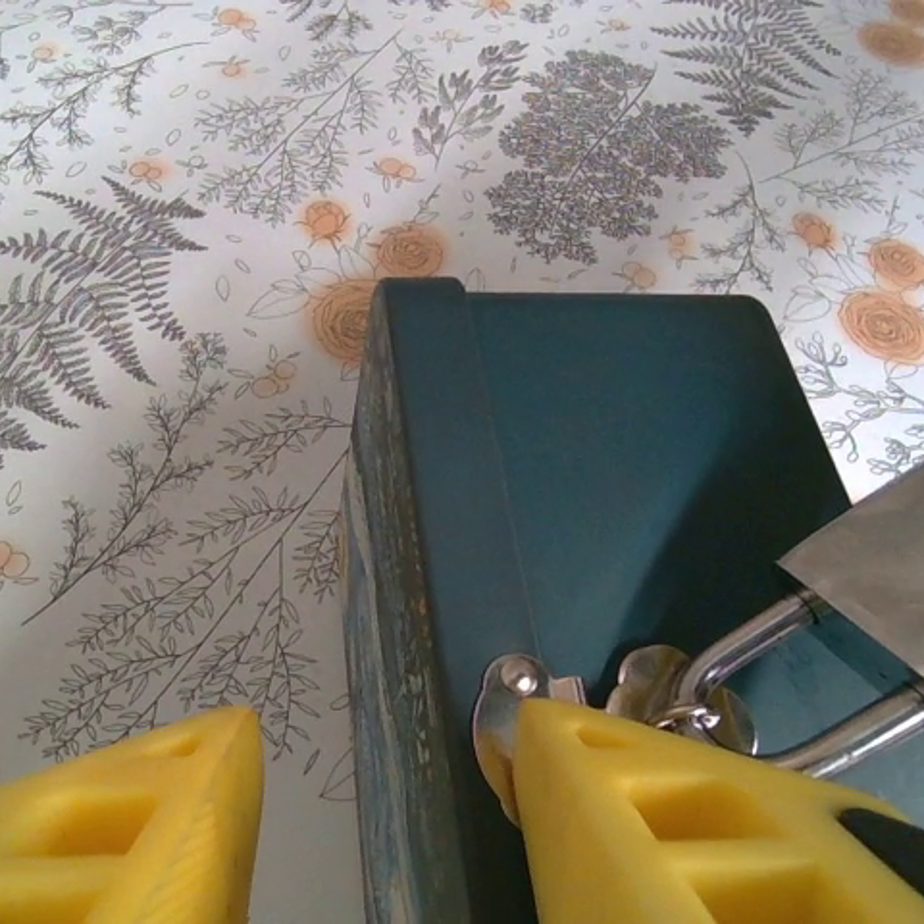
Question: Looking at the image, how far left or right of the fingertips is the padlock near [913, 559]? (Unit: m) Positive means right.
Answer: 0.064

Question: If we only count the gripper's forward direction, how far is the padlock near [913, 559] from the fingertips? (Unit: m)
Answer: 0.008

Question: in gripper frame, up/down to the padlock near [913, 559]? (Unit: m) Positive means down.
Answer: -0.021

